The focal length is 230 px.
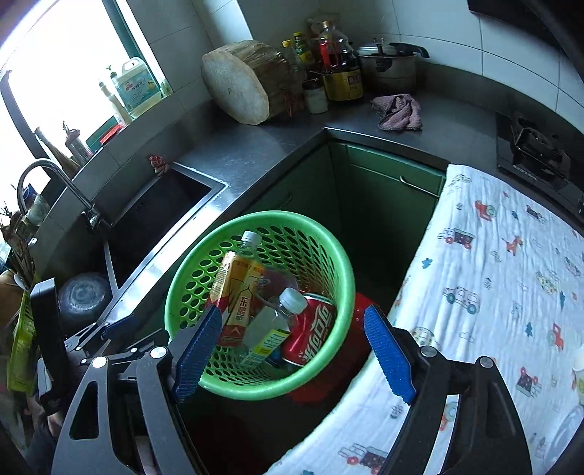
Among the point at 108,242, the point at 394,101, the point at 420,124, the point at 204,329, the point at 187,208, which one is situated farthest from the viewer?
the point at 187,208

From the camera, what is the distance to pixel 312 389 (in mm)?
389

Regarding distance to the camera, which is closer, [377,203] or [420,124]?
[420,124]

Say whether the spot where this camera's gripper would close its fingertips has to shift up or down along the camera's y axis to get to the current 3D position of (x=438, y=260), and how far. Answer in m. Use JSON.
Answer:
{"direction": "up", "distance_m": 0.022}

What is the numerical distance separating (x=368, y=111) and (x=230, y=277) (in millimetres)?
572

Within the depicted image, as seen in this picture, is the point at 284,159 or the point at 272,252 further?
the point at 284,159

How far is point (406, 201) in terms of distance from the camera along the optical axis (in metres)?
0.53

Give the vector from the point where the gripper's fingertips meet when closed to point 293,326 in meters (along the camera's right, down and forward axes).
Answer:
(0.002, 0.079, 0.193)

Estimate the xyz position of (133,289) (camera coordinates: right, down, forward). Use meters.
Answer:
(-0.331, 0.086, 0.380)

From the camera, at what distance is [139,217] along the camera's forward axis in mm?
645

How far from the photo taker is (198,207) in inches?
18.15

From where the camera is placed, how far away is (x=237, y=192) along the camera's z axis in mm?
450

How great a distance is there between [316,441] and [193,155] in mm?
796

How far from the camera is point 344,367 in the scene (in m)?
0.40

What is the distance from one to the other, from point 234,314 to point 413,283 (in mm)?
246

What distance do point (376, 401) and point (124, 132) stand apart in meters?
0.95

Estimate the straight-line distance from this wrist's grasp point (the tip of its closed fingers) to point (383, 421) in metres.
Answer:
0.16

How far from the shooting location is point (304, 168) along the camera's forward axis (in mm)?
545

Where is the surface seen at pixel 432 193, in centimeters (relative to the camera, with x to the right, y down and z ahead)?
(32.8, -12.8, 43.6)

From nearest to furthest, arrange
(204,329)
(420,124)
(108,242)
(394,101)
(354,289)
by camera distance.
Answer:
(204,329)
(354,289)
(420,124)
(394,101)
(108,242)

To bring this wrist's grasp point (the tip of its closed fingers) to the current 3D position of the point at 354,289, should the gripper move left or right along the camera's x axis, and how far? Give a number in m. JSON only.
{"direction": "right", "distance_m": 0.068}

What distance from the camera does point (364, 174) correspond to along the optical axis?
22.26 inches

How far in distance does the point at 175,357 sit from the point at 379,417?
0.667 ft

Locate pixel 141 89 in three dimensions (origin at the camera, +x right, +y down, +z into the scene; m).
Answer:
(-0.536, -0.571, 0.514)

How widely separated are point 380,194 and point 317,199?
0.18 metres

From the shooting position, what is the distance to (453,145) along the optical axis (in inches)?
14.59

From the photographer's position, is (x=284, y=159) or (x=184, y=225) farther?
(x=284, y=159)
